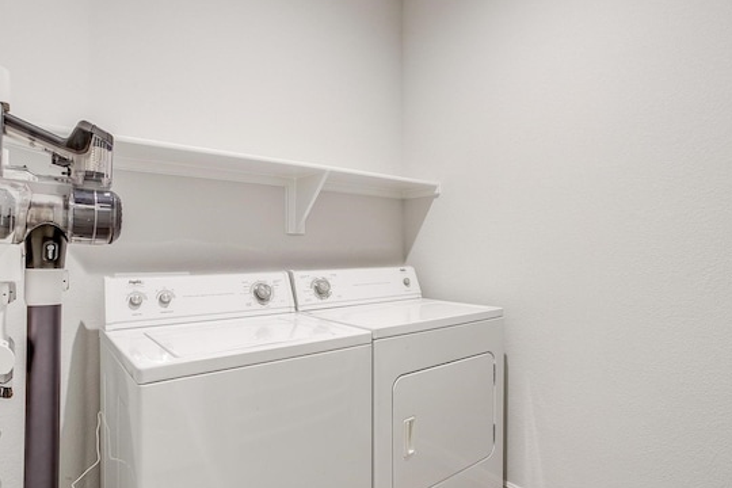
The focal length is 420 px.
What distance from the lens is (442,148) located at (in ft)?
7.12

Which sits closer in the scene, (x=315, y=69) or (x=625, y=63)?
(x=625, y=63)

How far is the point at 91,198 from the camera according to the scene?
97cm

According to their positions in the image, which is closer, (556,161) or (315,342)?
(315,342)

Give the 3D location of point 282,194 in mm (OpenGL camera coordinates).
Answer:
(-370, 222, -1940)

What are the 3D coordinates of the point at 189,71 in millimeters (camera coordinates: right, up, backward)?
(-685, 674, -1711)

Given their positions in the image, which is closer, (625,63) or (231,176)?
(625,63)

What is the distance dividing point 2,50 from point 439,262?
1830 millimetres

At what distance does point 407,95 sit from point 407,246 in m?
0.85

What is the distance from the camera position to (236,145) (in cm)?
182

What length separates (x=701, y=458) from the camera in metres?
1.27

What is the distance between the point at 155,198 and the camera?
161cm

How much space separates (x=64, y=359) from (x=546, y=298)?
1.76m

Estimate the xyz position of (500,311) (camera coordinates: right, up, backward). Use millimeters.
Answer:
(572, -283, -1755)

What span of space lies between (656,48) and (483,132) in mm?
732

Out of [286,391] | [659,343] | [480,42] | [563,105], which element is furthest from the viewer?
[480,42]

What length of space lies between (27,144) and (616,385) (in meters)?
1.87

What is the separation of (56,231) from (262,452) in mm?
707

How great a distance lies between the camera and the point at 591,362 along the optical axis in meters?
1.56

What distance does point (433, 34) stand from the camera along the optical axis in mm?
2247

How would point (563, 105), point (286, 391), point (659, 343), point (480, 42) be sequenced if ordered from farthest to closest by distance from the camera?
1. point (480, 42)
2. point (563, 105)
3. point (659, 343)
4. point (286, 391)

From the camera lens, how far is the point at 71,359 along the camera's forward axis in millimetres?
1467

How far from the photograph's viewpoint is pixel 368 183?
83.8 inches
